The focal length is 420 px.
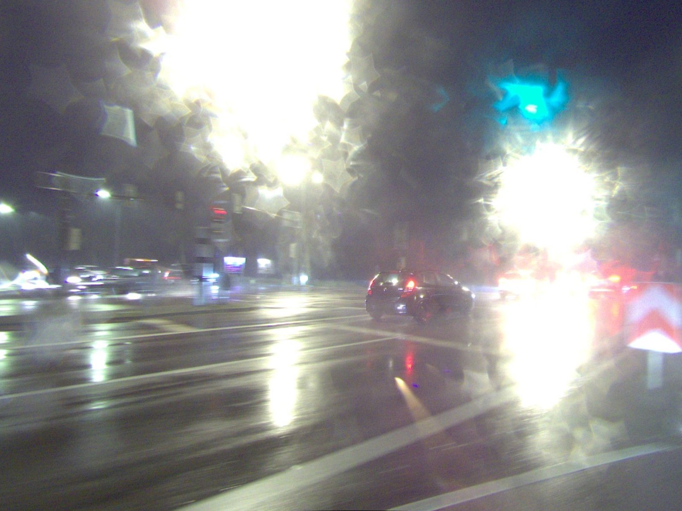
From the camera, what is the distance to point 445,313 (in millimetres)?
12502

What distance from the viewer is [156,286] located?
68.2 feet

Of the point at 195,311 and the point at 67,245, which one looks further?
the point at 67,245

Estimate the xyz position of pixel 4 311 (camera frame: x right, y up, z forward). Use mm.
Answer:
(-8797, -1424, 11375)

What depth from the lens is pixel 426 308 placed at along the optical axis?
38.1 feet

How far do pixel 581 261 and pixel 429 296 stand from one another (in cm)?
661

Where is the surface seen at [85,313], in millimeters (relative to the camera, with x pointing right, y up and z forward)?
(-6666, -1450, 11245)

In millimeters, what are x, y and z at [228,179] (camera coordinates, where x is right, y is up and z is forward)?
(-3815, 2496, 14522)

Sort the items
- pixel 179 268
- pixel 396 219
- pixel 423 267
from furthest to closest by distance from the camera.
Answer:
pixel 396 219 → pixel 179 268 → pixel 423 267

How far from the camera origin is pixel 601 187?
501 centimetres

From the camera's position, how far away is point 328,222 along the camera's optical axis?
46392 millimetres

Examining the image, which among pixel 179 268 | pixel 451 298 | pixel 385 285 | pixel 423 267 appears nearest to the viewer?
pixel 385 285

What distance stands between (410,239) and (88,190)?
819 inches

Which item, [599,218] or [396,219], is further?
[396,219]

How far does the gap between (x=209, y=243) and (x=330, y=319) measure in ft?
18.0

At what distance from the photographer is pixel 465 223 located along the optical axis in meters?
41.5

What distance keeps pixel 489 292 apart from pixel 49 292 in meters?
22.2

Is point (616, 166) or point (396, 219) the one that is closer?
point (616, 166)

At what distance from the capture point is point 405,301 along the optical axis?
10.7m

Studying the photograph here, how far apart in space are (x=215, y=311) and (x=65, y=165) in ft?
52.7

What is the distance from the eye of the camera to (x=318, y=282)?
146ft

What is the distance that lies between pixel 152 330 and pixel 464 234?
36.7m

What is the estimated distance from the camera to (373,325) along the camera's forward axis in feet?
33.6
